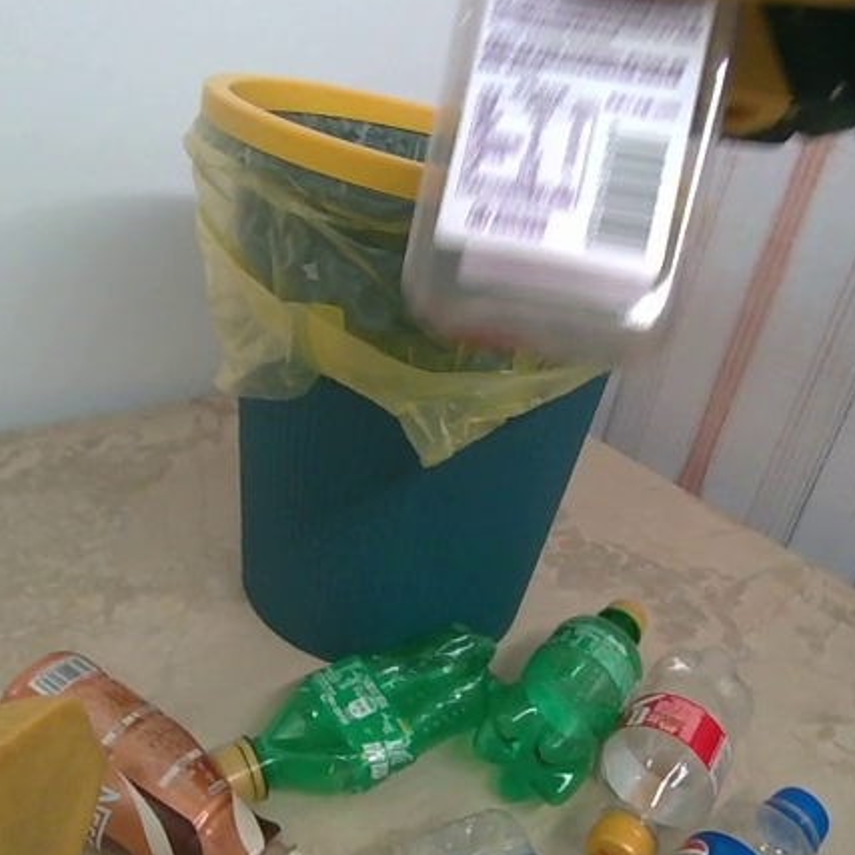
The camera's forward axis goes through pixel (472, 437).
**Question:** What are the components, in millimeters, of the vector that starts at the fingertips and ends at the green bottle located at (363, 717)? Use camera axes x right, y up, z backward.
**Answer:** (-57, -109, -305)

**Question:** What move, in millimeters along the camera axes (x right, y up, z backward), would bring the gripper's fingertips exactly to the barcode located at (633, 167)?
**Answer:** (36, 96, -84)

